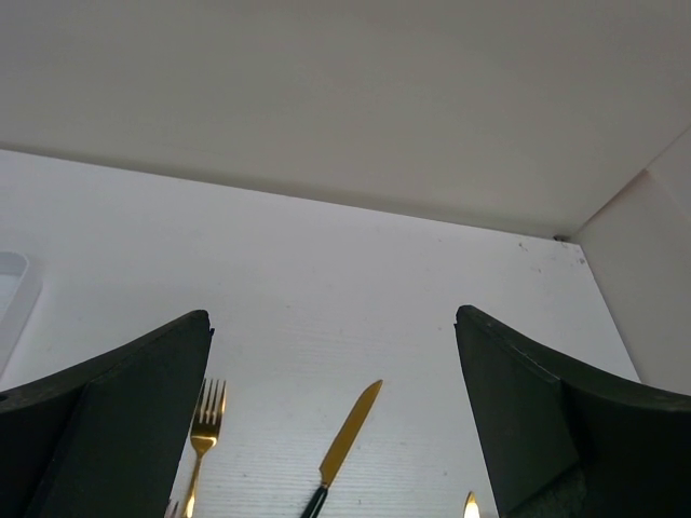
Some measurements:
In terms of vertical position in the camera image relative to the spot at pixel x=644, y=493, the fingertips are further up.
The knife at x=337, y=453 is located 27.3 cm from the end effector's fingertips.
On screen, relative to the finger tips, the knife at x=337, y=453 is lower.
